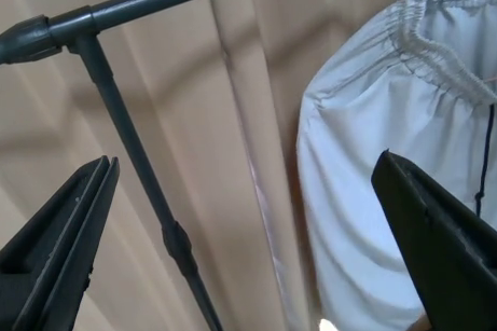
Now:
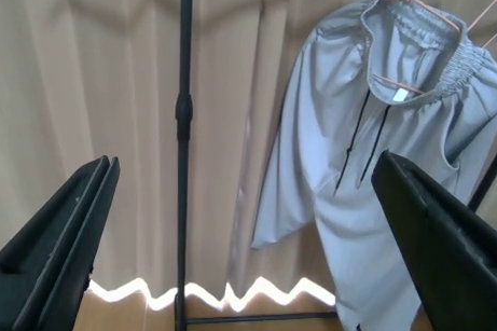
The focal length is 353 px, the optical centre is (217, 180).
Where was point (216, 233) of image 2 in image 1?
[262, 307]
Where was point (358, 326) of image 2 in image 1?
out of view
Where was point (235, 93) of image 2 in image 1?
[228, 163]
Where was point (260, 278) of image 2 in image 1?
[328, 328]
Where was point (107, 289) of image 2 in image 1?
out of view
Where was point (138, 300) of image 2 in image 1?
out of view
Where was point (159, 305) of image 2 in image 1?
out of view
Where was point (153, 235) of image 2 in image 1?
out of view
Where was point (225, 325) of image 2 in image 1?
out of view
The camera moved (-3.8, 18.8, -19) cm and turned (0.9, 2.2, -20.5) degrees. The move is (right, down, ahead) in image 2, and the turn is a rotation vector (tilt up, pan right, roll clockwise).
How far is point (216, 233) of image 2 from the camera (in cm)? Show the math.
In image 1: (262, 307)
Lens distortion: small
Corrected for the turn = (262, 307) rotated by (-0.9, -2.2, 20.5) degrees = (200, 318)
Disparity in y = 318 - 233 = 85 px
Pixels from centre = 318 - 180 = 138 px
Depth = (focal length * move down - pixels from centre * move ahead) / disparity = (353 * 18.8 - 138 * (-19)) / 85 = (6636.4 - (-2622)) / 85 = 9258.4 / 85 = 108.9 cm
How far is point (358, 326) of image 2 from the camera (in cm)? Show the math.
In image 1: out of view, so can't triangulate
Depth by eye ≈ 97.9 cm
